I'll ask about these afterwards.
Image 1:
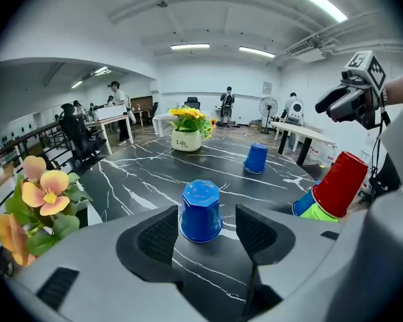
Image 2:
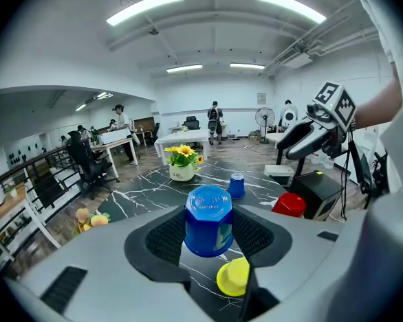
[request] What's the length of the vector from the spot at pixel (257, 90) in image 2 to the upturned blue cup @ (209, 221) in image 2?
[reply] 5810 mm
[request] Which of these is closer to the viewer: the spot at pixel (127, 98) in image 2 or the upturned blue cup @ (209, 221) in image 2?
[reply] the upturned blue cup @ (209, 221) in image 2
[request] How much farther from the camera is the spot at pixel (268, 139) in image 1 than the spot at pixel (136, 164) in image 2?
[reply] 433 mm
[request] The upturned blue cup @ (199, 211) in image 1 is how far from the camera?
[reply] 116 mm
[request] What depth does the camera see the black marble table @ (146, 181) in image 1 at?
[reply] 258 mm
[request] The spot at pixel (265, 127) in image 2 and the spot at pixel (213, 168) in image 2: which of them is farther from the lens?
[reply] the spot at pixel (265, 127) in image 2
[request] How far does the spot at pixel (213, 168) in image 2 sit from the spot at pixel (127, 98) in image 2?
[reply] 6124 mm
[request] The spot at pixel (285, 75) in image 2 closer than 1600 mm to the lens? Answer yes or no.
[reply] no
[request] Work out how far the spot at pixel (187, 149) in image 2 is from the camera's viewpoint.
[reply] 504 mm
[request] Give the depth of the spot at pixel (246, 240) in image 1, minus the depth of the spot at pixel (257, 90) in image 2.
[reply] -3893 mm
